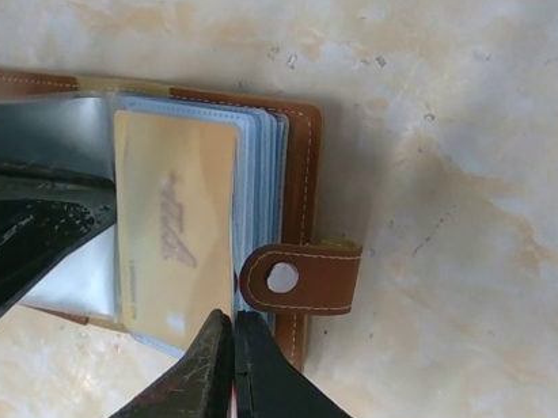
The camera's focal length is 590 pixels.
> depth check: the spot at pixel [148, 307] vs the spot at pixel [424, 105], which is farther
the spot at pixel [148, 307]
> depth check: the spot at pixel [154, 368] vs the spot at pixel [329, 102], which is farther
the spot at pixel [154, 368]
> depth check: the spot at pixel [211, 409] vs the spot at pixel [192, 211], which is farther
the spot at pixel [192, 211]
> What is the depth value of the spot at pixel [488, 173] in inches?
approx. 6.9 inches
